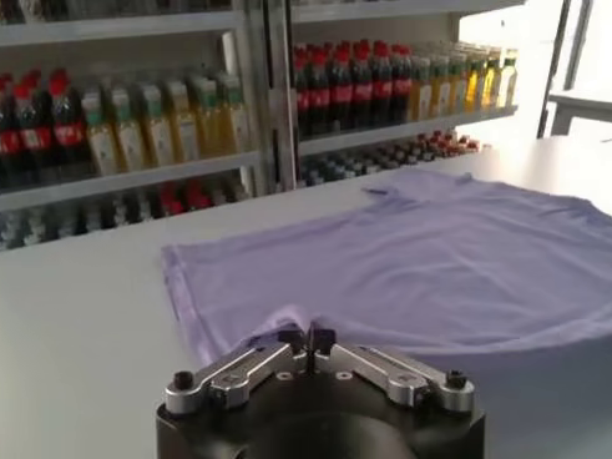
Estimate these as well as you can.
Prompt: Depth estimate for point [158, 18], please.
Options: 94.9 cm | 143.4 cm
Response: 94.9 cm

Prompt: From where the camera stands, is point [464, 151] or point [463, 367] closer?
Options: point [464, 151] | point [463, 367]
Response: point [463, 367]

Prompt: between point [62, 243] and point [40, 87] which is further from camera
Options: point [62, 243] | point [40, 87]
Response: point [40, 87]

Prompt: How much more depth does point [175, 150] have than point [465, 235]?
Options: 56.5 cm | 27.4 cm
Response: 56.5 cm

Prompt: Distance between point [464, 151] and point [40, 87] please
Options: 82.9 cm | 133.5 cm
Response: 133.5 cm

